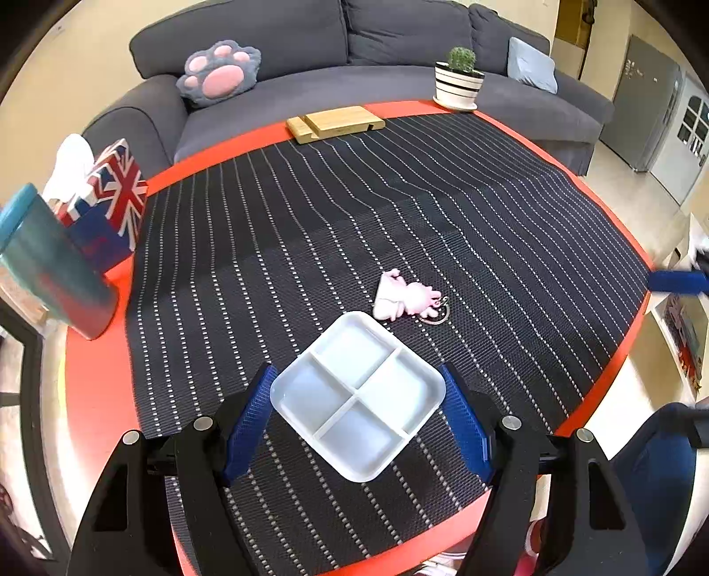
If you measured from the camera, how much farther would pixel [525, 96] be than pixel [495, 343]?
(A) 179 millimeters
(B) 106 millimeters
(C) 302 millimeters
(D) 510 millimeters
D
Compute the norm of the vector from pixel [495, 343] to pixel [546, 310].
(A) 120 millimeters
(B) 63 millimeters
B
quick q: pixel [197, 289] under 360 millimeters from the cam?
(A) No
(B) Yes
B
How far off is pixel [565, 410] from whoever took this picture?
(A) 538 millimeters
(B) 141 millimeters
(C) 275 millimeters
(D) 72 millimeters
B
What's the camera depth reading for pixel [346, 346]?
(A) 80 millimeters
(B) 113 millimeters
B
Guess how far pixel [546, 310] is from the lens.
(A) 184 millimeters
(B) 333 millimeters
A
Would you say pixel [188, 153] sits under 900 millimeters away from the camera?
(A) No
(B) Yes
B
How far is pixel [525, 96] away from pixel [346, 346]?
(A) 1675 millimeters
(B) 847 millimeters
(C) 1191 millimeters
C
